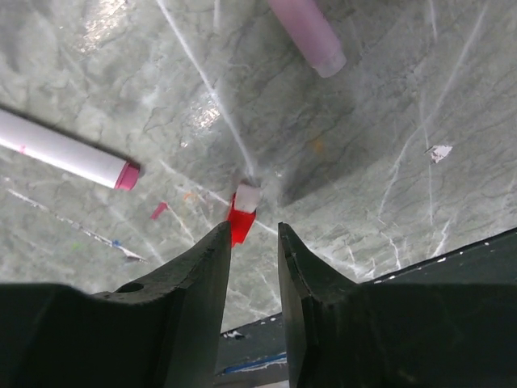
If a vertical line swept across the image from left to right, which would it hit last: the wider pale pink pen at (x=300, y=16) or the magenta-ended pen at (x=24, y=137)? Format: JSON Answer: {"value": "the wider pale pink pen"}
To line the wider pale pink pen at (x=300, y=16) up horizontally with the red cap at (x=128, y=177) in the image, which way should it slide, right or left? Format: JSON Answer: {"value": "left"}
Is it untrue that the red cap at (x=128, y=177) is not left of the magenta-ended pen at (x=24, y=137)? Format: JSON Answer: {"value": "no"}
